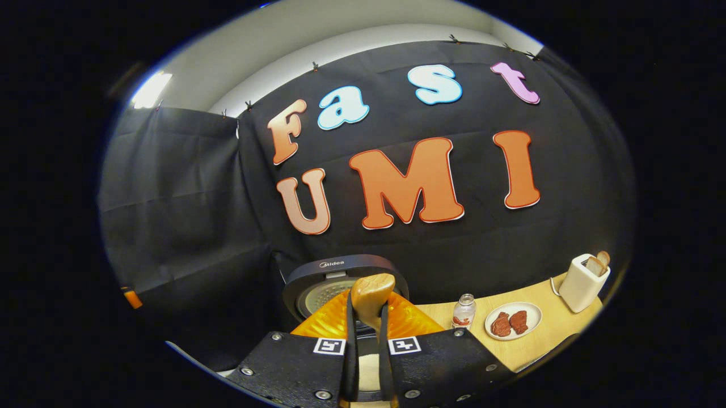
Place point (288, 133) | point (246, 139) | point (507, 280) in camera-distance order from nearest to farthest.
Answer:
1. point (507, 280)
2. point (288, 133)
3. point (246, 139)

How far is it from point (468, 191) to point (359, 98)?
58.1 cm

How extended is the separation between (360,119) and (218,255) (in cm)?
93.0

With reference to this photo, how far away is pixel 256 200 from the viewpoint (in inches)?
35.24

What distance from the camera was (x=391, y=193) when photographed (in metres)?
0.618

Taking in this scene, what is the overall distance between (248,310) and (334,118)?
1123 millimetres

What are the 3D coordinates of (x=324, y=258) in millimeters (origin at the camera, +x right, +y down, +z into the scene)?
(-192, 273, 829)

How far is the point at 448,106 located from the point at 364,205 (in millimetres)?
527

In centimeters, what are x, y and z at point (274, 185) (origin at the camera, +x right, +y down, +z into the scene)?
(-48.5, -14.1, 87.9)

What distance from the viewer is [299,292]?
9.80 inches

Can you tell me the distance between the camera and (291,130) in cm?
74.1

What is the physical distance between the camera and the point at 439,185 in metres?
0.560

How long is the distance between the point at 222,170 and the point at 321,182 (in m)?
0.630

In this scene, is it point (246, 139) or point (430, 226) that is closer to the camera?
point (430, 226)

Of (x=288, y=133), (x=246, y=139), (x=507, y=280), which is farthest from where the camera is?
(x=246, y=139)

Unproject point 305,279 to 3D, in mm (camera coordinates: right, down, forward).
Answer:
(-87, 120, 240)

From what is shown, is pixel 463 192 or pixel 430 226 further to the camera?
pixel 430 226

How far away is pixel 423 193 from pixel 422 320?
0.542 m

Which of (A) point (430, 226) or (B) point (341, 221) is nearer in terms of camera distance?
(A) point (430, 226)

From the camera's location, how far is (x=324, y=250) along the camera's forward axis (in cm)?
81.2

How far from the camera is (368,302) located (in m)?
0.103

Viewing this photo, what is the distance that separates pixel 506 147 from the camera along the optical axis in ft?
1.486

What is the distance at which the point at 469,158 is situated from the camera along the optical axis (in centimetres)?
51.3
